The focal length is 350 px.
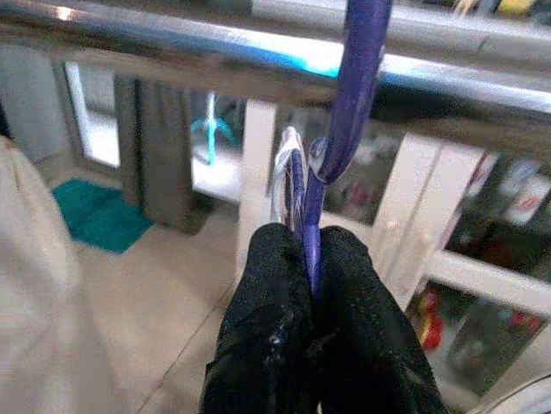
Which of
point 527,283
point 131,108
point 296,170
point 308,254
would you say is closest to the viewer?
point 308,254

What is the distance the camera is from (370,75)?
59mm

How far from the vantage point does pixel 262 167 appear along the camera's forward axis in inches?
28.29

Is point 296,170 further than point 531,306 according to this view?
No

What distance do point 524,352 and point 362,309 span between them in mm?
859

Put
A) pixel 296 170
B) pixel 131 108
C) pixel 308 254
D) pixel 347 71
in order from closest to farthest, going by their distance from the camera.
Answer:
pixel 347 71, pixel 308 254, pixel 296 170, pixel 131 108

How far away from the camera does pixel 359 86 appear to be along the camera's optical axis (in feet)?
0.196

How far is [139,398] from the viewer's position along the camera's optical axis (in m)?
0.842

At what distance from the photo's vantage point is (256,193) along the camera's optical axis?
754 millimetres

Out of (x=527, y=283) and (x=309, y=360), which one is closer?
(x=309, y=360)

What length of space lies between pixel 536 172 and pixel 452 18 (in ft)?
0.984

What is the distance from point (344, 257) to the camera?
0.076 meters

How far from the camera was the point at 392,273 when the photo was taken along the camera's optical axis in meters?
0.703

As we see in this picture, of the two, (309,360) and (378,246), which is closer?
(309,360)

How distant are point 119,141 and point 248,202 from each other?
1.895 ft

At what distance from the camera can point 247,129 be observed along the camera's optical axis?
0.684m

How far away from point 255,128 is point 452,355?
0.715 meters

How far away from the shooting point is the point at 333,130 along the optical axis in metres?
0.067

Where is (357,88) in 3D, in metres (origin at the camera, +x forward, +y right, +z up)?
(0.060, 0.014, 0.020)

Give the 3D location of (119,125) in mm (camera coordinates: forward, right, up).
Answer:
(1061, -475, 248)

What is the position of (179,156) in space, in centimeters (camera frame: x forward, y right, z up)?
(107.7, -29.5, 15.4)

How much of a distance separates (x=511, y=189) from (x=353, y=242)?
0.659 meters
